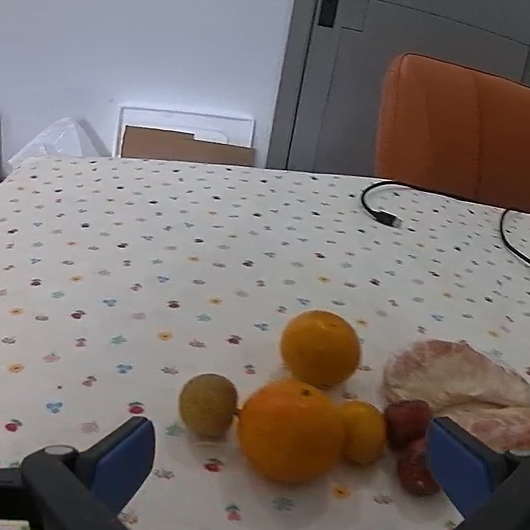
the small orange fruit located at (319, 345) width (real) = 3.6 cm
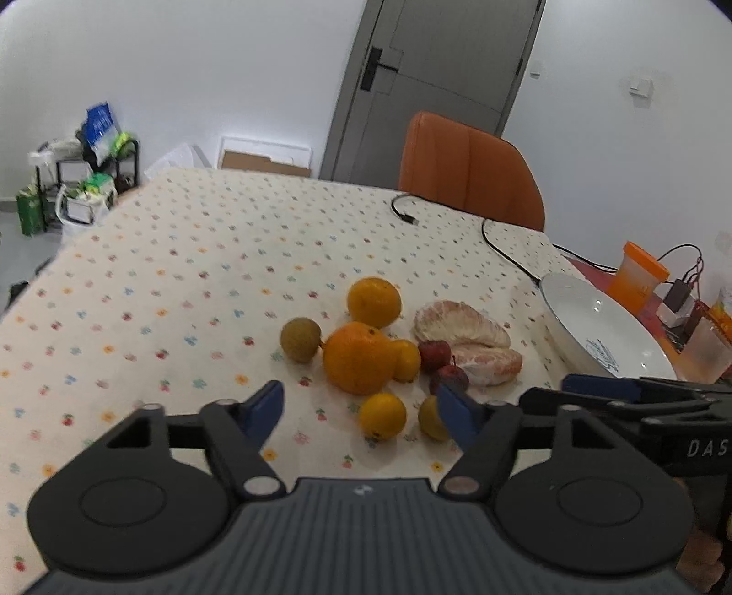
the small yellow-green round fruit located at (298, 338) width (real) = 2.4 cm
